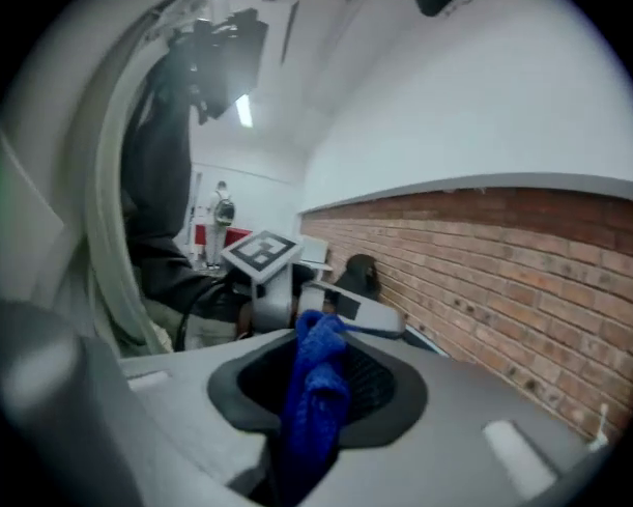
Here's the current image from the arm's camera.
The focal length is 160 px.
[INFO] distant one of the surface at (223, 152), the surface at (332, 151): the surface at (223, 152)
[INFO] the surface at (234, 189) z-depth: 3.18 m
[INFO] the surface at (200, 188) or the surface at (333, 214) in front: the surface at (333, 214)
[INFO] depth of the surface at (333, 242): 1.78 m
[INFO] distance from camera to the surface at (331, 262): 1.74 m
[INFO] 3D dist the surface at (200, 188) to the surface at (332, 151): 3.01 m
